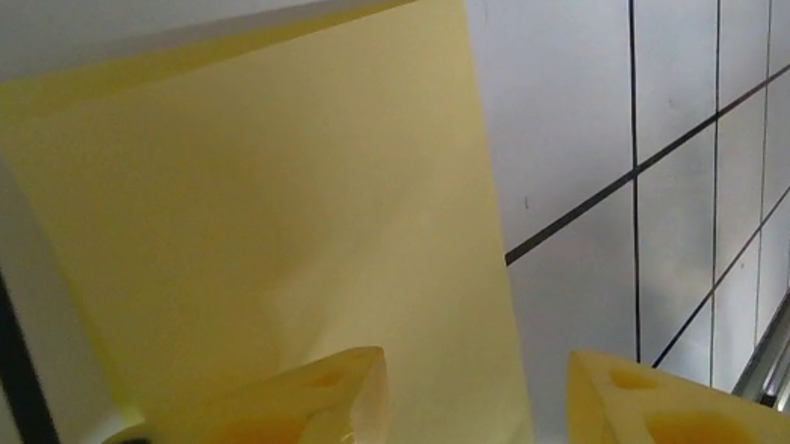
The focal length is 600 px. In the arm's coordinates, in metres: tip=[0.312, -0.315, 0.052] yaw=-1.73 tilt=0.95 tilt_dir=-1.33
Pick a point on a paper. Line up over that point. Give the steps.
Paper: at (287, 218)
Going straight down, the gripper lands at: (310, 314)
Offset right in the picture ≈ -0.004 m
Offset up in the picture ≈ 0.021 m
Picture right, in the arm's axes = (cos(yaw), sin(yaw)) = (cos(-1.73), sin(-1.73)) = (-0.159, -0.987)
Picture up, in the arm's axes = (-sin(yaw), cos(yaw)) = (0.987, -0.159)
Move = offset right × picture right + offset up × picture up = -0.004 × (-0.159, -0.987) + 0.021 × (0.987, -0.159) = (0.021, 0.001) m
Target = tip + move = (0.312, -0.315) + (0.021, 0.001) = (0.333, -0.314) m
Length of the move = √(0.021² + 0.001²) = 0.021 m
Lined up before the move (within 0.02 m)? 0.021 ≥ 0.02, so no
